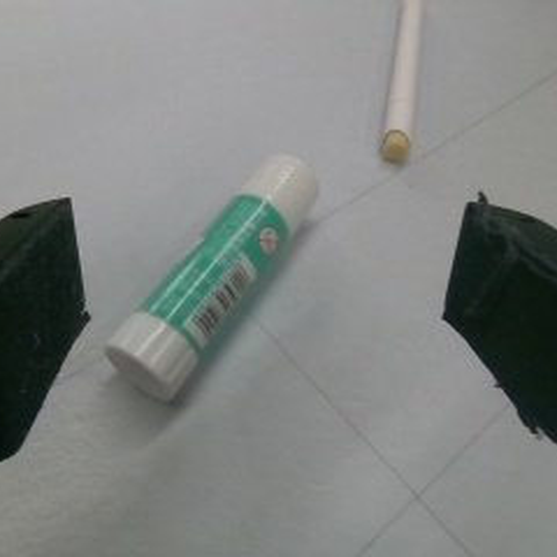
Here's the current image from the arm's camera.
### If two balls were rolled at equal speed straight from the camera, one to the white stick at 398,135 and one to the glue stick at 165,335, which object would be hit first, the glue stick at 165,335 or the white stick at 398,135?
the glue stick

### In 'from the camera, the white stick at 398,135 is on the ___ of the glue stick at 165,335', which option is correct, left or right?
right

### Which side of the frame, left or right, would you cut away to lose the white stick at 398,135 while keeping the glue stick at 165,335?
right

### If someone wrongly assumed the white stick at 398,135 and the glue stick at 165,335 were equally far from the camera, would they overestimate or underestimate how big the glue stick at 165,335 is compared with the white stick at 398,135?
overestimate

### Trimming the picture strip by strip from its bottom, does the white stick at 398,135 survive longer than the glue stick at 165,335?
yes

